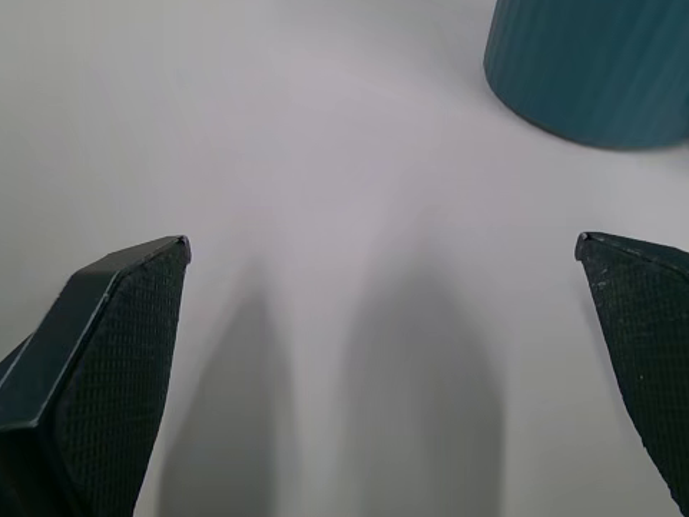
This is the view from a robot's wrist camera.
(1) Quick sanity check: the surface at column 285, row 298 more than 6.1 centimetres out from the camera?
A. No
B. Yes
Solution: B. Yes
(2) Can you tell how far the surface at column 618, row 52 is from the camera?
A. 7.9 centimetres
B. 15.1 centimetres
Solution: B. 15.1 centimetres
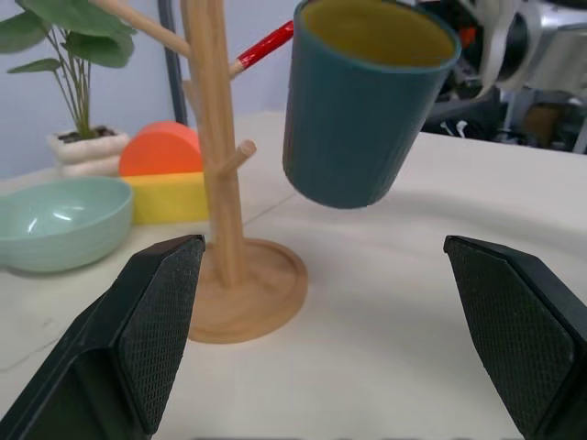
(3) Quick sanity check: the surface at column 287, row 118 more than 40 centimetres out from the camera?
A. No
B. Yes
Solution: A. No
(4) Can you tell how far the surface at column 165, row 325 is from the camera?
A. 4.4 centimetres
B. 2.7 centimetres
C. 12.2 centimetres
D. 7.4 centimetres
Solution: D. 7.4 centimetres
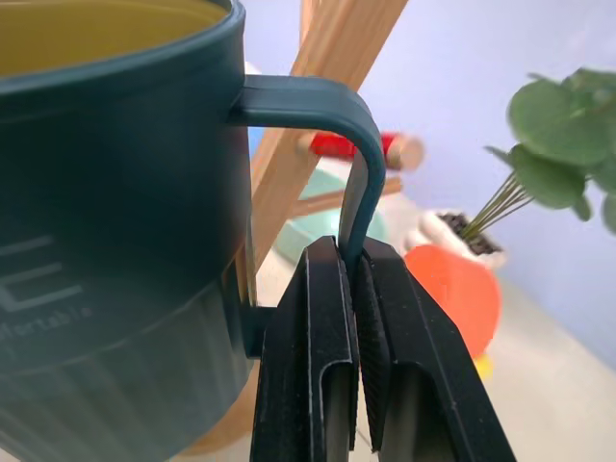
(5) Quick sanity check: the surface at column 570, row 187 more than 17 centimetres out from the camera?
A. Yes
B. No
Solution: A. Yes
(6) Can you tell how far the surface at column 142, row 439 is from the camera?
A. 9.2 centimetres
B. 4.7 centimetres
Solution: A. 9.2 centimetres
